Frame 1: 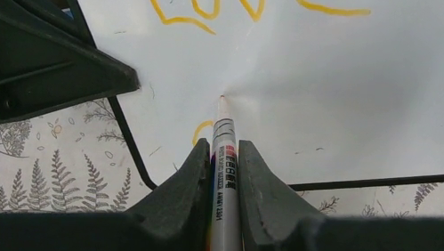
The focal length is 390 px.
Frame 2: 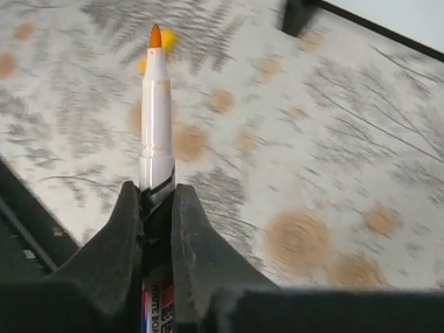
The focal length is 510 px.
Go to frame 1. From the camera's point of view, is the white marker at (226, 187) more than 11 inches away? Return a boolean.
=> False
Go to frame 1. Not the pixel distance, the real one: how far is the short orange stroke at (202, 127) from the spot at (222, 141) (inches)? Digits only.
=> 3.5
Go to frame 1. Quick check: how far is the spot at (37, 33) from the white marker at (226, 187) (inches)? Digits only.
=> 5.7
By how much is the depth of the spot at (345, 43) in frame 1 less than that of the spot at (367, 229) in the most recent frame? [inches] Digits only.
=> 5.5
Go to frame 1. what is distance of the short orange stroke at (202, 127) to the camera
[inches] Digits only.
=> 9.2
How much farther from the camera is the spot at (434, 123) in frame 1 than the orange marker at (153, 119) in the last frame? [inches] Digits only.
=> 2.9
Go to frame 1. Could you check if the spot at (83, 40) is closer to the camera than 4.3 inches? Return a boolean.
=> False
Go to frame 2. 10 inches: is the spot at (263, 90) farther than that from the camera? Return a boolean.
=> True
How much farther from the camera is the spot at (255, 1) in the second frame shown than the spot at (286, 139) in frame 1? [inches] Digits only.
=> 6.3
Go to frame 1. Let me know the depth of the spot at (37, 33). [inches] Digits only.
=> 7.8
